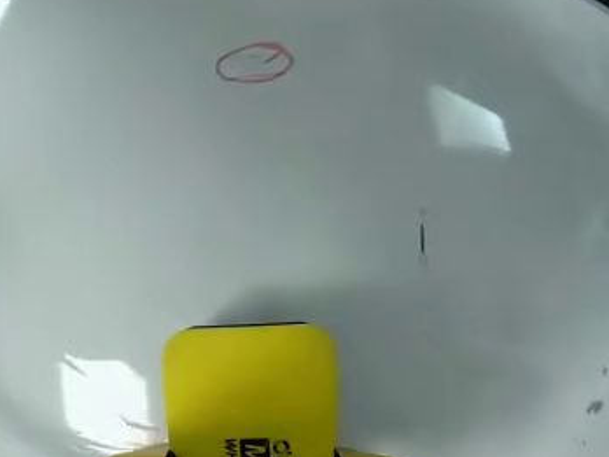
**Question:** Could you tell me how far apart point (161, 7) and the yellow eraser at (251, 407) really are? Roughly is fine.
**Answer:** About 8 inches

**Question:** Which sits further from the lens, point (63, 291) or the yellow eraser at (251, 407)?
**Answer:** Point (63, 291)

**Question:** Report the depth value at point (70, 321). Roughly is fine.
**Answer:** About 5 inches

